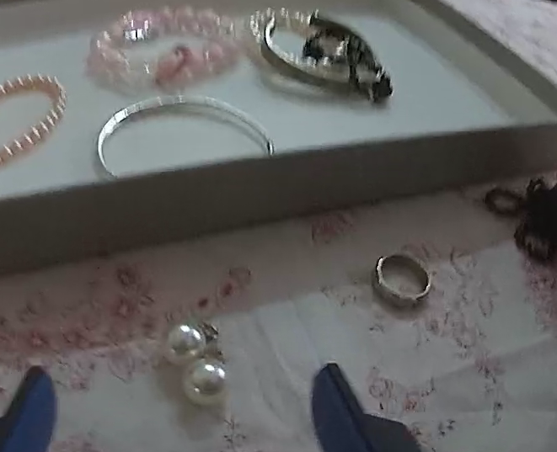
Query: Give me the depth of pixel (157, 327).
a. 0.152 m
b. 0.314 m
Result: a
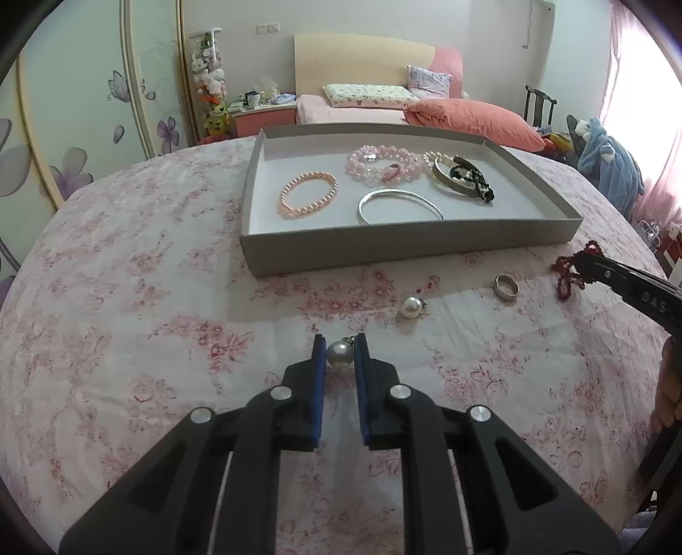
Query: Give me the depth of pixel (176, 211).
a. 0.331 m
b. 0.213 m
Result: b
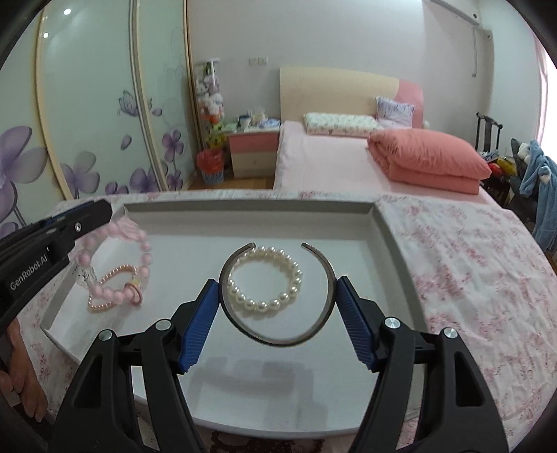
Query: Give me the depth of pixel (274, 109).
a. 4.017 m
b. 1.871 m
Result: b
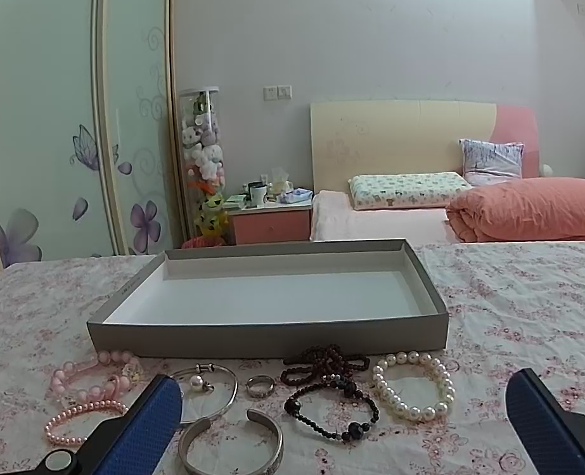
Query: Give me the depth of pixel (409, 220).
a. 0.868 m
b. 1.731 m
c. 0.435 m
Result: b
